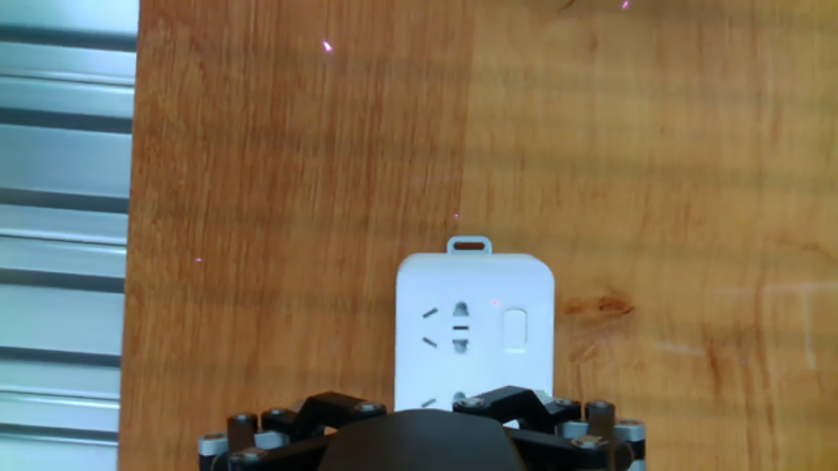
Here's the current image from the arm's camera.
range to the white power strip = 0.274 m
